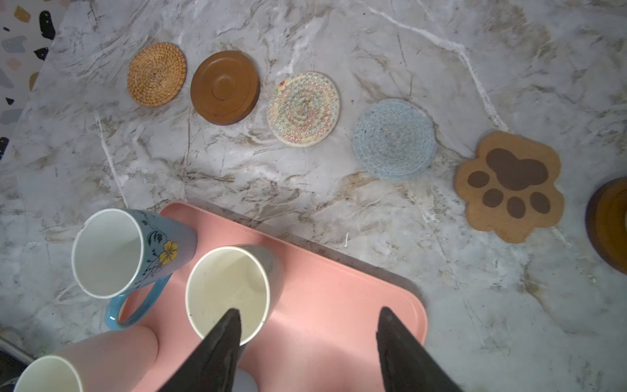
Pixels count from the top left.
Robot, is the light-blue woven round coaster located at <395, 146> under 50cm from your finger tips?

yep

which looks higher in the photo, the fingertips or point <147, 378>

the fingertips

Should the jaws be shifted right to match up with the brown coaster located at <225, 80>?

nope

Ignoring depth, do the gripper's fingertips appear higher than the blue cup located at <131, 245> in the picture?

nope

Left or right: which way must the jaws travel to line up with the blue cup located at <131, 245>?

left

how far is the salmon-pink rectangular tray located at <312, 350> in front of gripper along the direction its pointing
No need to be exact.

approximately 10cm

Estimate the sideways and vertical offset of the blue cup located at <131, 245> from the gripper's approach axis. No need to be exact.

left 22cm; down 9cm

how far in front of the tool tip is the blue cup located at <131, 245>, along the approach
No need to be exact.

approximately 16cm

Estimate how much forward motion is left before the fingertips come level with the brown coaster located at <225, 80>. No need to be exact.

approximately 32cm

